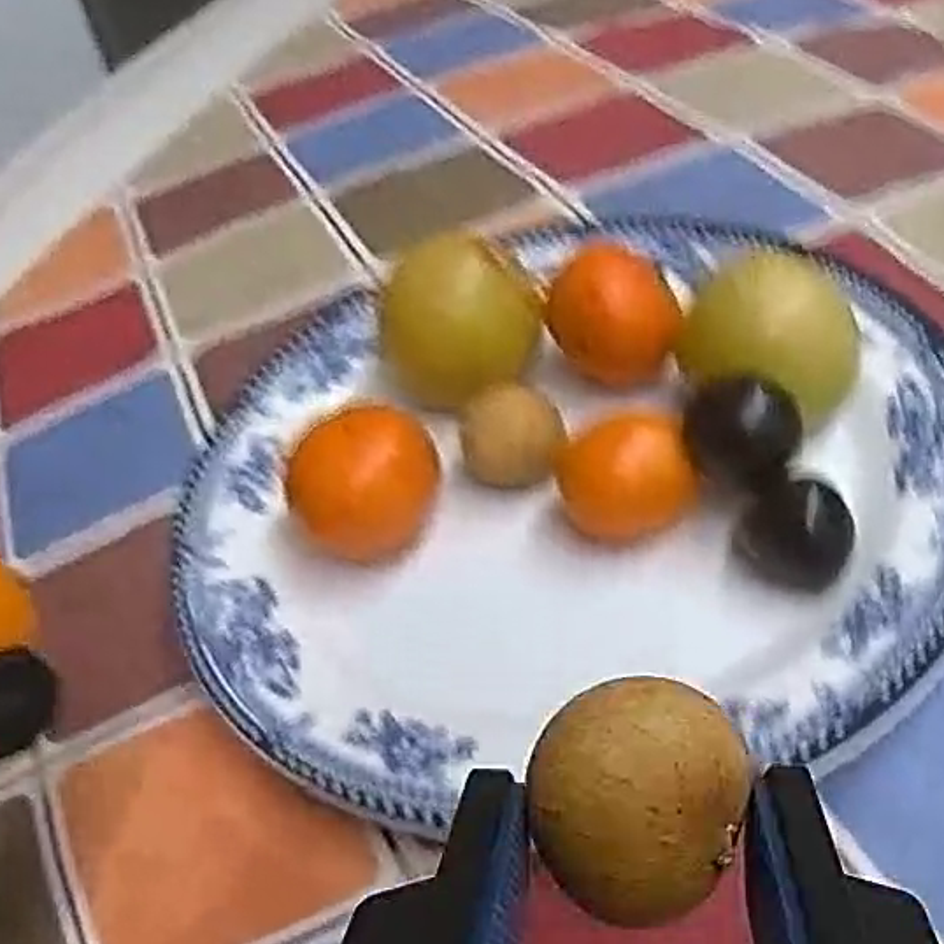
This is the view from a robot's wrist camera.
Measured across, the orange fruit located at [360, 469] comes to 38 millimetres.
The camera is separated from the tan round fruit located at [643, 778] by 110 millimetres.
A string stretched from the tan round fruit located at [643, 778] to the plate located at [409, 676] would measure 144 millimetres.
